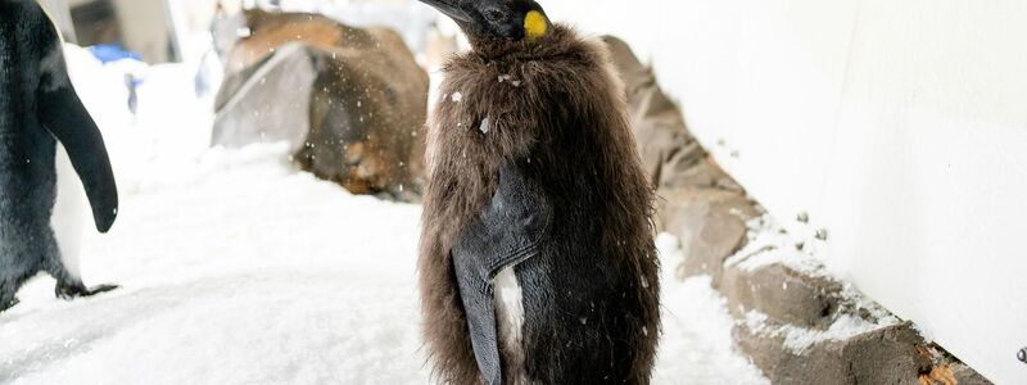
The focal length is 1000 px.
How far back from the lens is the brown rock near (327, 100)? Answer in a sentence. The scene depth at the brown rock near (327, 100) is 243 cm.
